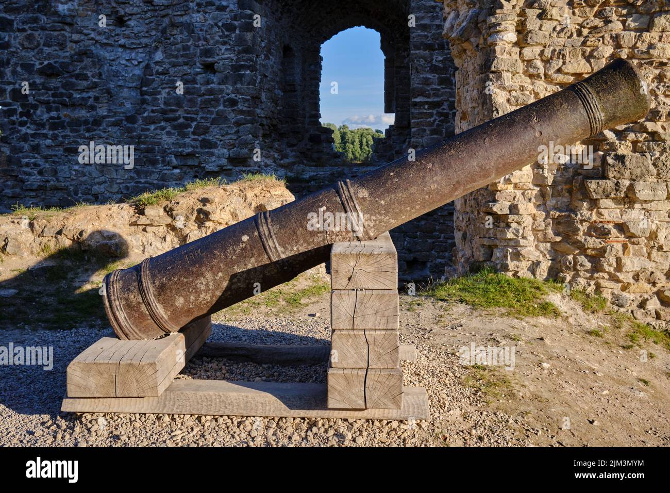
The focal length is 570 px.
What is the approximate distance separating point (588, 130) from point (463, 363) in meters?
1.95

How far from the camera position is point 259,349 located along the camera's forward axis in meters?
4.64

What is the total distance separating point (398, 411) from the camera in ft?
11.3

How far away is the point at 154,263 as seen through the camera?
3650mm

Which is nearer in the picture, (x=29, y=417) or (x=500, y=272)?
(x=29, y=417)

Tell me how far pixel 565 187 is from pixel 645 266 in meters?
1.13

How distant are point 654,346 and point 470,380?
242cm

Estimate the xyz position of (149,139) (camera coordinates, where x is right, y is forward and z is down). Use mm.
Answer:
(-3786, 11609, -2185)

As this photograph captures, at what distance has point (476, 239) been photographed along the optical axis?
6.43 m

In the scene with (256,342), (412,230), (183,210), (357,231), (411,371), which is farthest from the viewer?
(412,230)

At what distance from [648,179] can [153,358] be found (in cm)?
506

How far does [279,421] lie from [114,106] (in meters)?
9.93

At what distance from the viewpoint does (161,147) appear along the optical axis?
11.6 m

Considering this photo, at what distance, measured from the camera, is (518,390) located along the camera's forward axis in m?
4.05

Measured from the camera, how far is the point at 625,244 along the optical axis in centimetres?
586

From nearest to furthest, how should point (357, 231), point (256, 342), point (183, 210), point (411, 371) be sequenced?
point (357, 231)
point (411, 371)
point (256, 342)
point (183, 210)

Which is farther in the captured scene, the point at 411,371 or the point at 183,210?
the point at 183,210

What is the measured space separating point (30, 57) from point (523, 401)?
11684 mm

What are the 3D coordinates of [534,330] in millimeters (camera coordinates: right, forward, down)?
(1831, 5223, 775)

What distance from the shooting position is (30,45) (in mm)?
11414

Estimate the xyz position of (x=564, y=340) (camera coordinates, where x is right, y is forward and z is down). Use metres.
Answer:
(2.08, 5.15, 0.85)

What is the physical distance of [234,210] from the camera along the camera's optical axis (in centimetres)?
744

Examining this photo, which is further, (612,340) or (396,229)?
(396,229)
